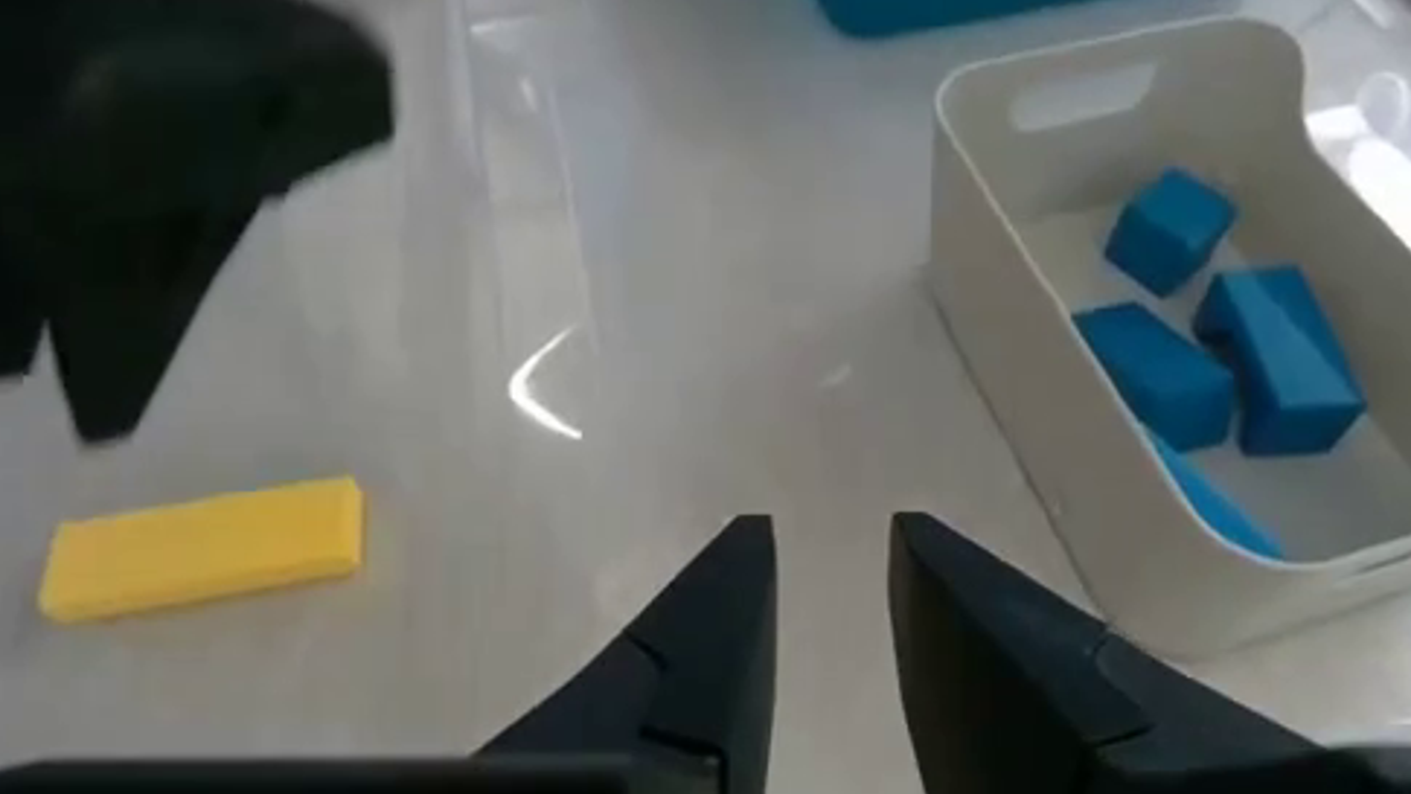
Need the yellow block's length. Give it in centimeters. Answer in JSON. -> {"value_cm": 9.2}
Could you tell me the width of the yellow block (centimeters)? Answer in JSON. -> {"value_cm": 3.1}
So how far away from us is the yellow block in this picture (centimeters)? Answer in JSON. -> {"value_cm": 28.4}
